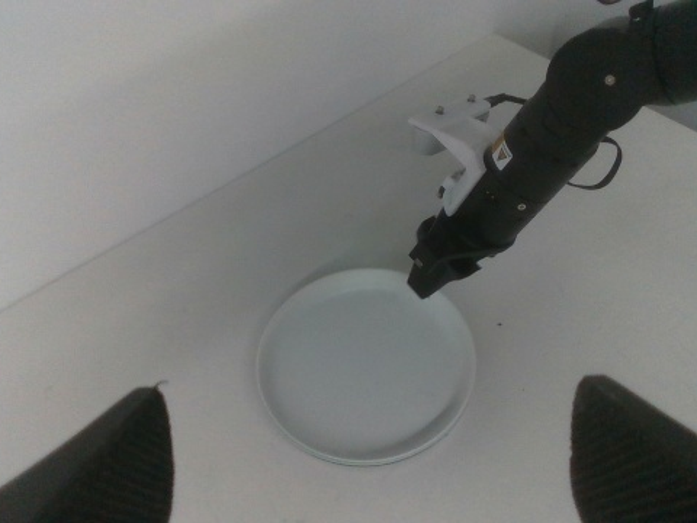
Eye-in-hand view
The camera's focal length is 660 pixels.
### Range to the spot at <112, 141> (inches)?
About 24.7 in

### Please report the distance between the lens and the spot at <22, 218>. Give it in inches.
About 24.2 in

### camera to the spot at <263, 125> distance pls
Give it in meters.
About 0.739 m

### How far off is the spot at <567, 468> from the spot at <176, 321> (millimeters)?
About 372 mm

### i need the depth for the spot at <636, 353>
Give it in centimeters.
About 56.4 cm

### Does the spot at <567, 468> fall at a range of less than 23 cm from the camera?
No

